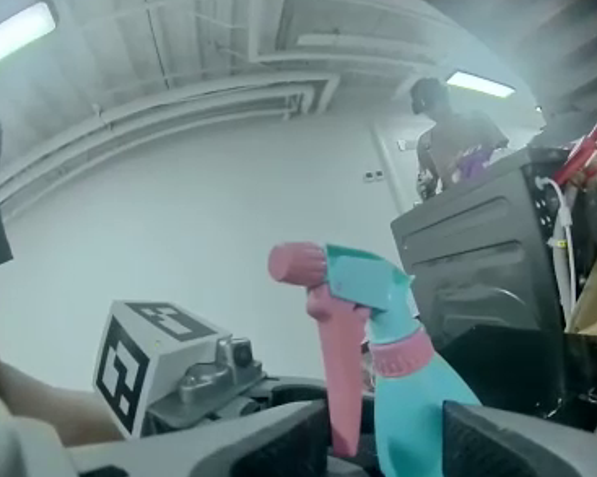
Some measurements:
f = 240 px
The point at column 485, row 230 lies at roughly 0.41 meters from the camera.
The point at column 306, row 83 lies at roughly 1.92 meters from the camera.
The point at column 171, row 254 lies at roughly 1.88 meters from the camera.
The point at column 483, row 308 lies at roughly 0.45 meters from the camera.
The point at column 534, row 116 lies at roughly 2.16 meters from the camera.
